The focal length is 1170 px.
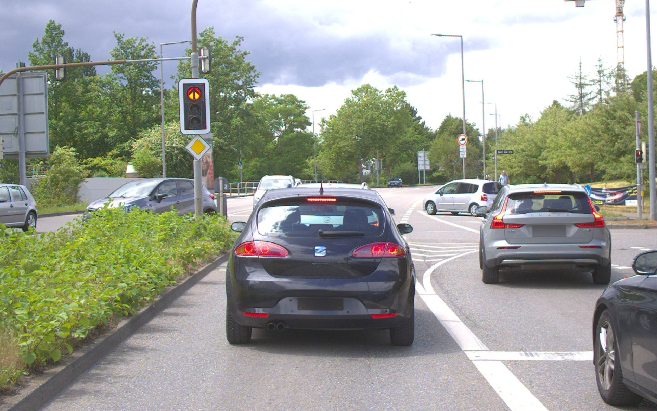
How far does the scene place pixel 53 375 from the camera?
27.2 feet

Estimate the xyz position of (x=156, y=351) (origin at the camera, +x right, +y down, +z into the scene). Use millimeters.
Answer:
(-1509, 1321, 10419)

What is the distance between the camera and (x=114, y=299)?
10.1 metres

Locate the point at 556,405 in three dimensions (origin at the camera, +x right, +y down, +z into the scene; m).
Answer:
(1.62, 1.42, 8.25)

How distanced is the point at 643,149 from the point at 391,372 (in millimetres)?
46019

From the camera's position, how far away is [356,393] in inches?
336

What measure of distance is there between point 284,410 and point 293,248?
267 centimetres

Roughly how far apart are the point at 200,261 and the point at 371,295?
24.1 ft

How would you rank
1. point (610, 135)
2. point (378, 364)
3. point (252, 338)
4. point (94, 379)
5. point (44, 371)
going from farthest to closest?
1. point (610, 135)
2. point (252, 338)
3. point (378, 364)
4. point (94, 379)
5. point (44, 371)

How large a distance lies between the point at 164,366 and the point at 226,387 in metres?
0.69

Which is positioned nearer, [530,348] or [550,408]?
[550,408]

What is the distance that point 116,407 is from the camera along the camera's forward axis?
310 inches

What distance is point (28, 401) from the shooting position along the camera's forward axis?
7.44 m

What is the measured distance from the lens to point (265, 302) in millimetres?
10134

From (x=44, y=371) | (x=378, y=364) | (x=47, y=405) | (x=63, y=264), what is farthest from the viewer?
(x=63, y=264)

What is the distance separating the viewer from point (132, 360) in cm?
993

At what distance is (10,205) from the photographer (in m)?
31.9

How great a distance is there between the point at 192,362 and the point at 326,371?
3.87ft

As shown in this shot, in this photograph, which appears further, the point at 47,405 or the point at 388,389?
the point at 388,389

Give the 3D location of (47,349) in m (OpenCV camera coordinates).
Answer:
(-2.01, 1.06, 8.43)

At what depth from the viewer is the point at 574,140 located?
7871cm

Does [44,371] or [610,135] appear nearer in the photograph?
[44,371]

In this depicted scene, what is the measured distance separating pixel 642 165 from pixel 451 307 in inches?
1661
